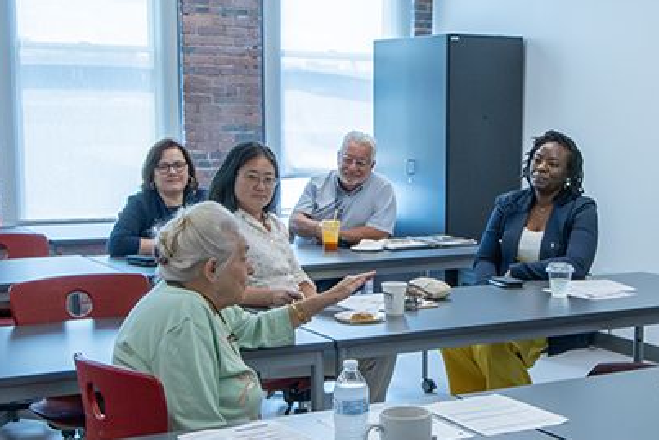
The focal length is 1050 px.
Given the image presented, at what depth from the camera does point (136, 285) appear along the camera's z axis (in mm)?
3806

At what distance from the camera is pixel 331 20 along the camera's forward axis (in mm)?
8213

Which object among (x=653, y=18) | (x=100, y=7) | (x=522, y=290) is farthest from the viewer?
(x=100, y=7)

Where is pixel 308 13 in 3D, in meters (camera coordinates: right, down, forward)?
(-0.15, -1.54, 8.12)

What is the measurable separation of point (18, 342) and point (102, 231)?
11.4 feet

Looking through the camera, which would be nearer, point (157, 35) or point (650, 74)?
point (650, 74)

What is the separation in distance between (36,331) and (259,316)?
755mm

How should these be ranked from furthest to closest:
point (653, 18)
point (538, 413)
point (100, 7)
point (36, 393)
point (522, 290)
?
1. point (100, 7)
2. point (653, 18)
3. point (522, 290)
4. point (36, 393)
5. point (538, 413)

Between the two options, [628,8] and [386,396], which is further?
[628,8]

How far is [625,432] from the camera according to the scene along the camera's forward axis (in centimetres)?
225

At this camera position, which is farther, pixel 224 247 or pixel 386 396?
pixel 386 396

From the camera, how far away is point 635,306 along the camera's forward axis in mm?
3856

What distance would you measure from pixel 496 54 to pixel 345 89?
1.38 metres

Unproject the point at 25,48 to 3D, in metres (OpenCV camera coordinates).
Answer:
(-2.01, -1.13, 7.35)

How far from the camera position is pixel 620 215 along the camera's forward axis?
6642 millimetres

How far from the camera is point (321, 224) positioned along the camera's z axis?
5.60 metres

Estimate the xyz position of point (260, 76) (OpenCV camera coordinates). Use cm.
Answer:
(-49, -105, 794)

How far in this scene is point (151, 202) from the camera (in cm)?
540

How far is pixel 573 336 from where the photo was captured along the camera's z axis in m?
4.09

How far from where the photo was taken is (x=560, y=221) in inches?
181

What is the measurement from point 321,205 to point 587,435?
3.86m

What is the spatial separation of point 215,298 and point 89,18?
5291mm

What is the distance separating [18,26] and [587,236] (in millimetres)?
4445
